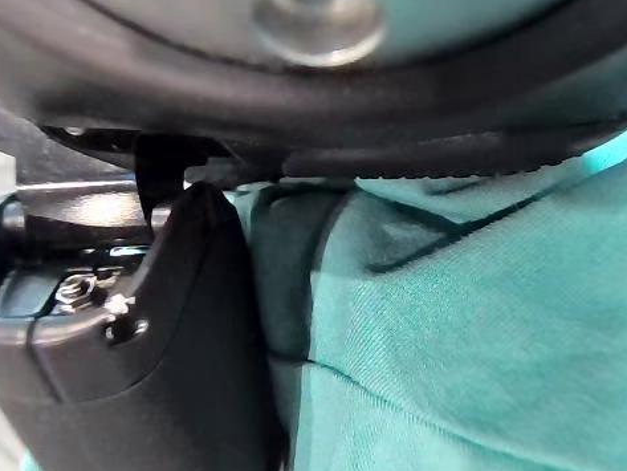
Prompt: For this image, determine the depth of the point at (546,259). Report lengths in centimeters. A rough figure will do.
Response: 7 centimetres

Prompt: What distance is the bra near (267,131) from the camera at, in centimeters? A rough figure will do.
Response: Not in frame

